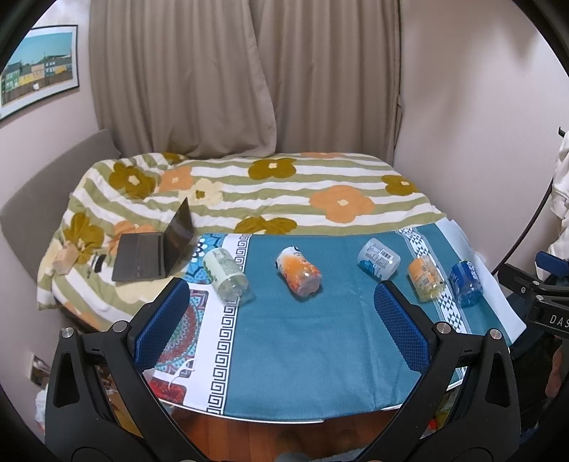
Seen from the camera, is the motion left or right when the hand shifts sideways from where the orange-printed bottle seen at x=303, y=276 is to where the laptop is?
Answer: Left.
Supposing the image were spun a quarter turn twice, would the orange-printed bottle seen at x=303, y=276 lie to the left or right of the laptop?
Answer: Left.
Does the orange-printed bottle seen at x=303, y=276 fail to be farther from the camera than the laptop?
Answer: Yes.
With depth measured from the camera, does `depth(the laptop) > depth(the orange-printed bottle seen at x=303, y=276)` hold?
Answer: Yes.
